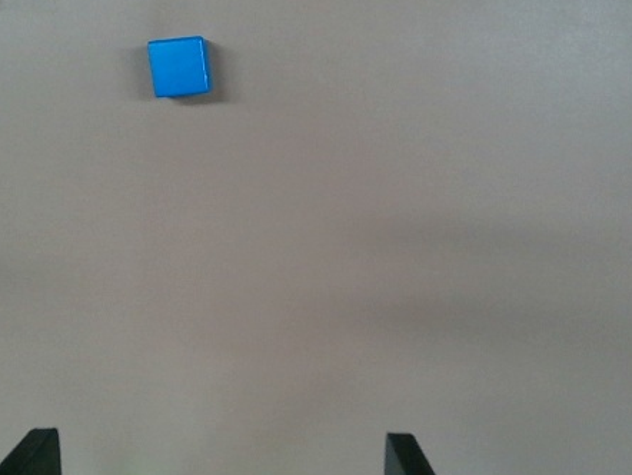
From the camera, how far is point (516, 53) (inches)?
22.3
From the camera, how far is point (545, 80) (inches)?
22.7
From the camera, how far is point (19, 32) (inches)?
20.0
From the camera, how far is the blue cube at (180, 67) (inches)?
19.3
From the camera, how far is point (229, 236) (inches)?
23.2
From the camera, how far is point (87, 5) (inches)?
20.0
